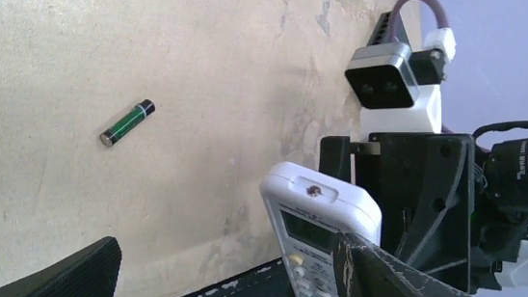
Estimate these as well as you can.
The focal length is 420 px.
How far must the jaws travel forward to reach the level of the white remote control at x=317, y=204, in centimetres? 1.7 cm.
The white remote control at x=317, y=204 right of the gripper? Yes.
